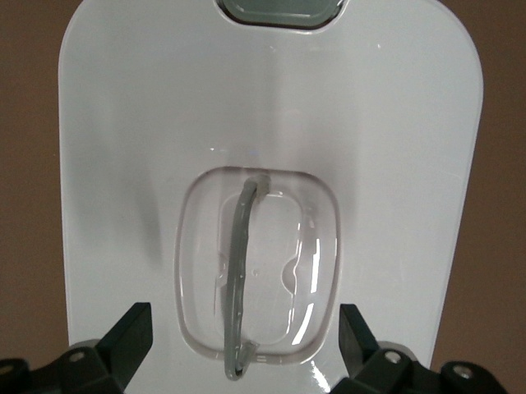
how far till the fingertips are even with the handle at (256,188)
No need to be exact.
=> 1 in.
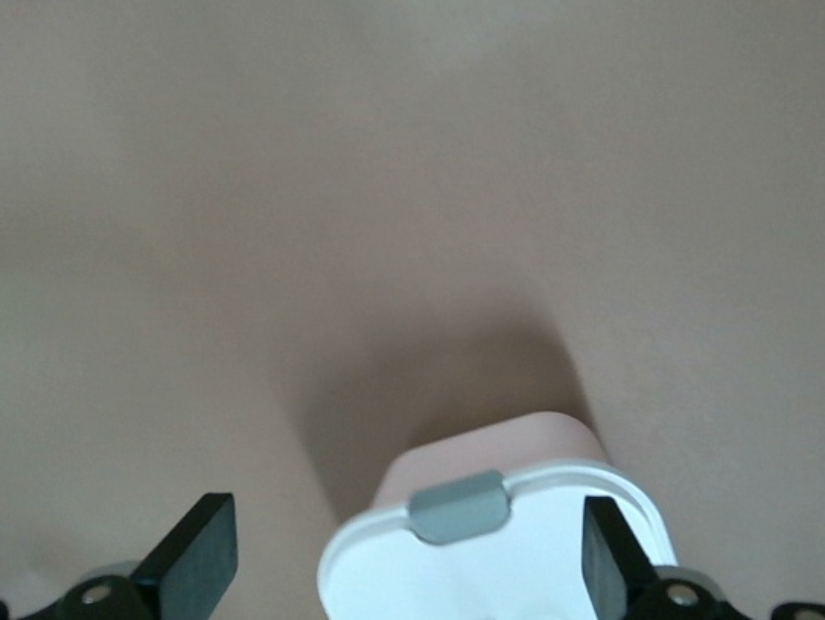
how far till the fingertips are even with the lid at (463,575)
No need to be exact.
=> 8 in.
